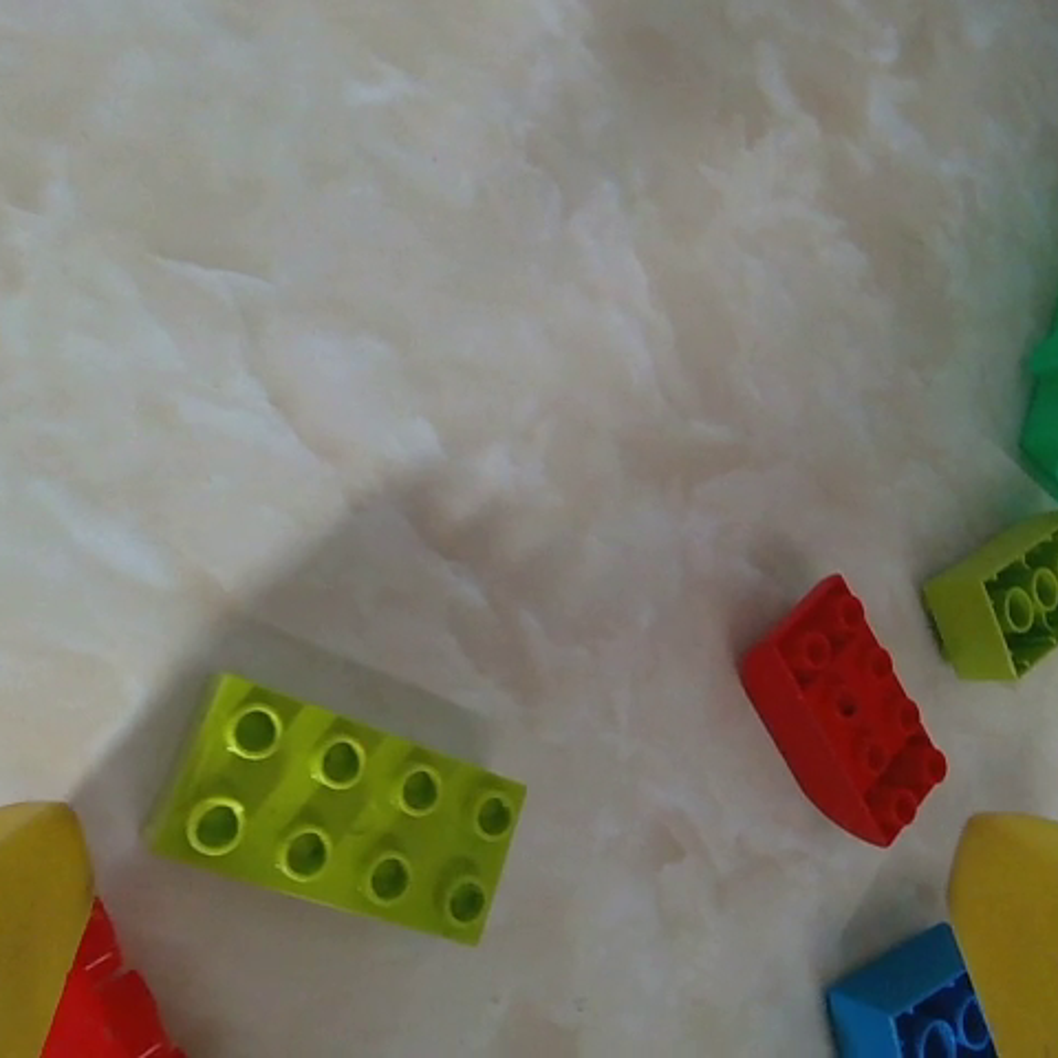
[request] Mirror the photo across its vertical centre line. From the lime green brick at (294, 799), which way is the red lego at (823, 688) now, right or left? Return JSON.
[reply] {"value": "left"}
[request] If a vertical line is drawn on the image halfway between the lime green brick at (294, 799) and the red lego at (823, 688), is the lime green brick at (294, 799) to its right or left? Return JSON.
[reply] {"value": "left"}
